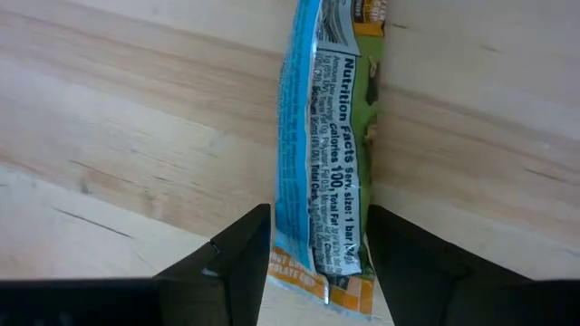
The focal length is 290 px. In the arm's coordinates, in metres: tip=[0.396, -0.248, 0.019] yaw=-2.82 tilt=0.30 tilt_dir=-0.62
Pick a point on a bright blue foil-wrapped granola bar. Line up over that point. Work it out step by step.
Bright blue foil-wrapped granola bar: pixel (323, 172)
Spot straight below the gripper: (319, 216)
Offset right in the picture: about 0.003 m
Offset up in the picture: about 0.020 m
Picture right, in the arm's axes = (cos(yaw), sin(yaw)) = (cos(-2.82), sin(-2.82)) = (-0.949, -0.316)
Picture up, in the arm's axes = (-sin(yaw), cos(yaw)) = (0.316, -0.949)
Move = offset right * picture right + offset up * picture up = 0.003 * (-0.949, -0.316) + 0.020 * (0.316, -0.949) = (0.003, -0.020) m
New position = tip + move = (0.396, -0.248) + (0.003, -0.020) = (0.399, -0.268) m
Distance to move = sqrt(0.003^2 + (-0.020)^2) = 0.02022 m
Lined up before moving (within 0.02 m)? 0.02022 >= 0.02, so no
